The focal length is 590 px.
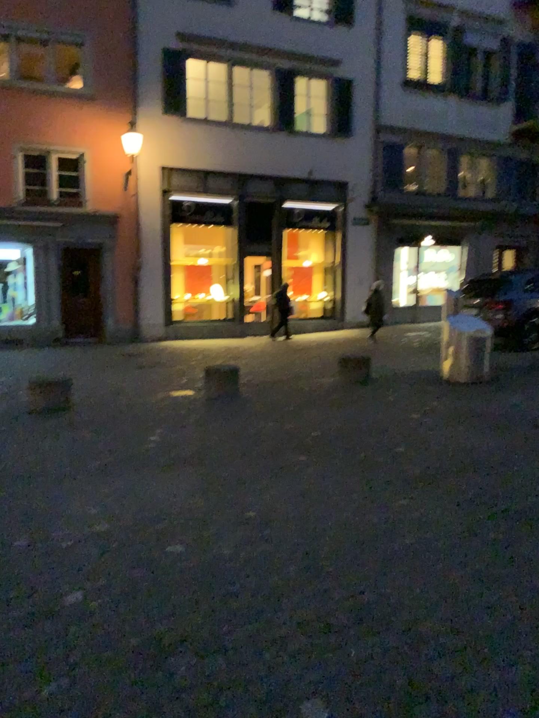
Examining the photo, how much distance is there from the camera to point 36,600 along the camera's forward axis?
2.60 metres

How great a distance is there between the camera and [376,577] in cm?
273

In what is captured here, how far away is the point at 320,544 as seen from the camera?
3119 millimetres

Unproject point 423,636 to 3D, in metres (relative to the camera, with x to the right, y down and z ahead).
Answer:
(0.59, 1.08, 2.25)

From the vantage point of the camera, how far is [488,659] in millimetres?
2107

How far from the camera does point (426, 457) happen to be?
15.6ft

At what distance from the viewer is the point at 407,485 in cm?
409

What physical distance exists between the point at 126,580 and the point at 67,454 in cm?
245

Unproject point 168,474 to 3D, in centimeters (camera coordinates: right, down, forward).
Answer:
(-75, 92, 446)

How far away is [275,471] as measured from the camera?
4.48m

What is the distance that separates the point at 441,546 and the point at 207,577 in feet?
3.95

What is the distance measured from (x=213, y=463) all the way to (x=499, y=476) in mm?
2133

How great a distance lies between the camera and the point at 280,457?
15.9 feet

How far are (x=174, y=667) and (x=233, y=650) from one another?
0.22 metres

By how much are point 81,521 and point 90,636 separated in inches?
51.2

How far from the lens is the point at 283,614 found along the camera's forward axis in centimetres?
242

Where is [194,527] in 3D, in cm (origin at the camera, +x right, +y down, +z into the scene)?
(-43, 101, 340)
